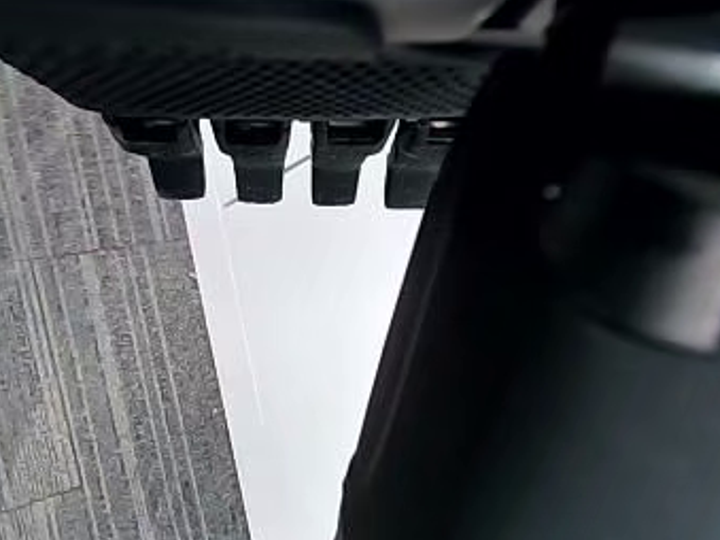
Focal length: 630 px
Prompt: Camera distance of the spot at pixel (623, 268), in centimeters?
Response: 3.8 cm

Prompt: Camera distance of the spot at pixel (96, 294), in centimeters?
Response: 56.4 cm

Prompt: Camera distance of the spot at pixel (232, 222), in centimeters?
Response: 53.3 cm

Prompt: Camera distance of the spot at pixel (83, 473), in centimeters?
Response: 54.0 cm

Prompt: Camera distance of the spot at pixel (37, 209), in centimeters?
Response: 54.6 cm

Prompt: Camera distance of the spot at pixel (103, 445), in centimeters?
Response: 55.3 cm

